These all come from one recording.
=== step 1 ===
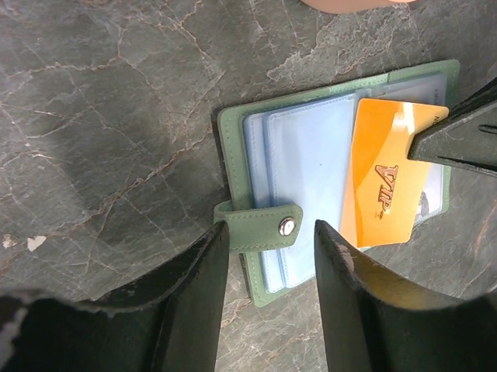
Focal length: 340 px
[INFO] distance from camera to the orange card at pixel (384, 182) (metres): 0.184
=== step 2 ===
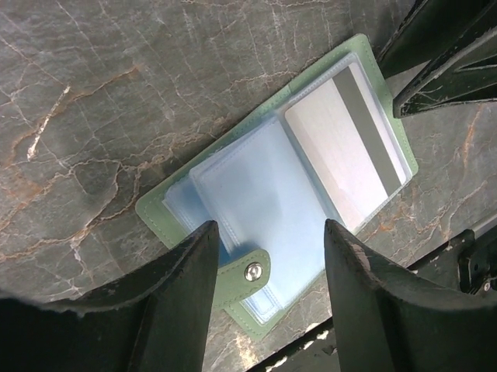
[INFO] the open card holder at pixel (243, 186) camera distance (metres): 0.173
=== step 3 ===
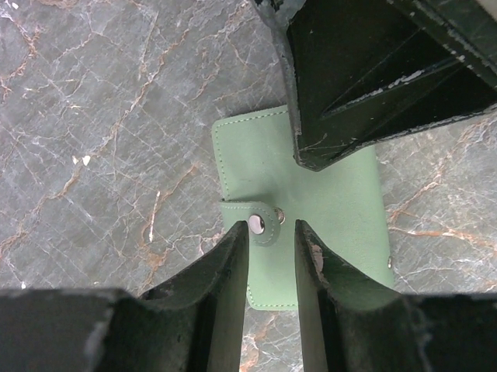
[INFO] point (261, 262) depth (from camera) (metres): 0.179
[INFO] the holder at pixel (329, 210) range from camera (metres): 0.167
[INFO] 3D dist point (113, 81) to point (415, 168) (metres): 0.169
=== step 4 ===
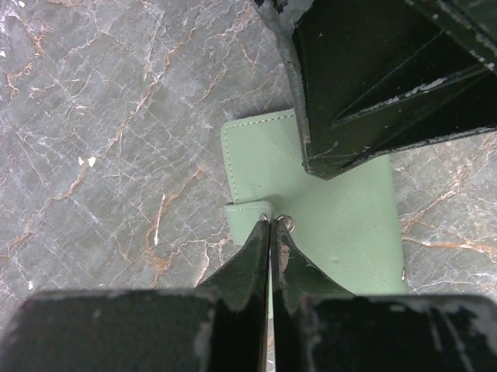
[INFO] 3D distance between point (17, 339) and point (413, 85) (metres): 0.088
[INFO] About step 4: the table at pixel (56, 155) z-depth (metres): 0.211
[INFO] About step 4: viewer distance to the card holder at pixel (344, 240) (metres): 0.161
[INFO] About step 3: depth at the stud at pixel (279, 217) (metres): 0.171
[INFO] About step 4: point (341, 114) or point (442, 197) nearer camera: point (341, 114)
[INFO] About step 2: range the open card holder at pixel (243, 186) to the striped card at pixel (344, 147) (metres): 0.068
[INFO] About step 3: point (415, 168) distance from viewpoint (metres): 0.164
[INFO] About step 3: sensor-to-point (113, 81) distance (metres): 0.193
